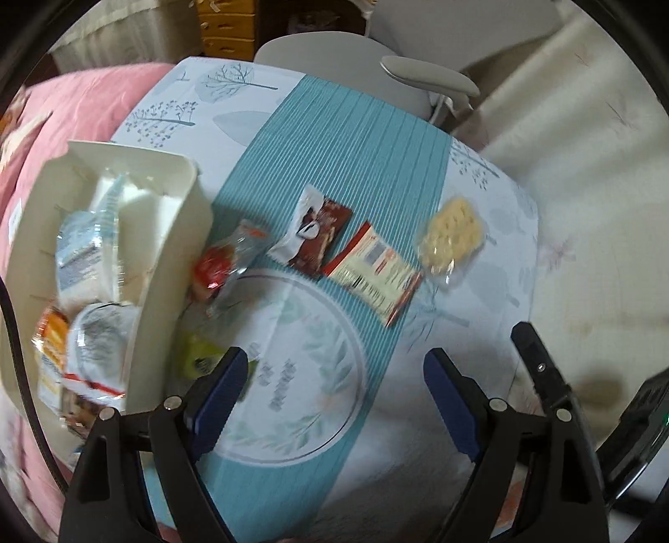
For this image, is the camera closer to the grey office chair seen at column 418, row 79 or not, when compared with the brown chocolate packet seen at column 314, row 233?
no
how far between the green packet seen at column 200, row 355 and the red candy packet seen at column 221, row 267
My estimate is 82 millimeters.
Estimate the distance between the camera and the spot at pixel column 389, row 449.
It's about 234 millimeters away.
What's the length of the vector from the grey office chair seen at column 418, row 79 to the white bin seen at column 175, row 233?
399 millimeters or so.
